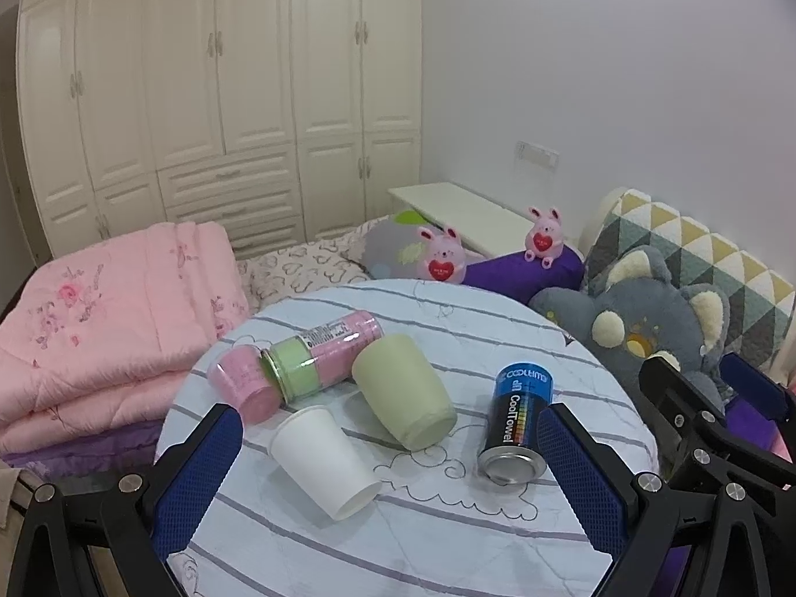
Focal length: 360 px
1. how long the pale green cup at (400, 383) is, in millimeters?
Somewhere around 118 millimeters.
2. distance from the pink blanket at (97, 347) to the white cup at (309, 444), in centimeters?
Estimated: 74.8 centimeters.
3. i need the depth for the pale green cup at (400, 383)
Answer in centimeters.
Looks like 33.1 centimeters.
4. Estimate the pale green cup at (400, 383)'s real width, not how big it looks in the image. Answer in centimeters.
Roughly 7.2 centimeters.
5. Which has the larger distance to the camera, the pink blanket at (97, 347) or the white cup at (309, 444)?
The pink blanket lies farther out.
